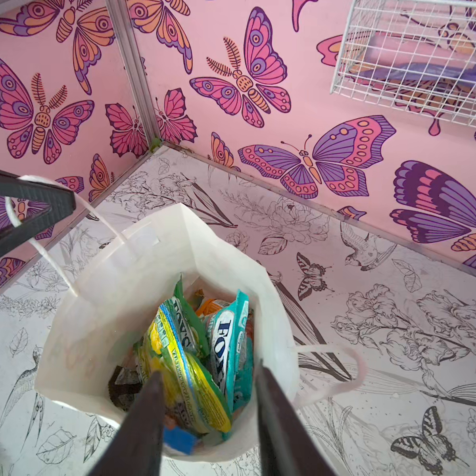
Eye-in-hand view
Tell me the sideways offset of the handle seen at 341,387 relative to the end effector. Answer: 20.6 centimeters to the right
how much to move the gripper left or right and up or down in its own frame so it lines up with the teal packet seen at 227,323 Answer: 2.5 centimeters to the right and 13.7 centimeters down
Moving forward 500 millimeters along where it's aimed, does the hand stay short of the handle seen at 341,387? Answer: no
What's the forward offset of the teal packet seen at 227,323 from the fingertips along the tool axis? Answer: 16.8 centimeters
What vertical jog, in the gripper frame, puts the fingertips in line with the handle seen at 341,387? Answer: 29.6 centimeters down
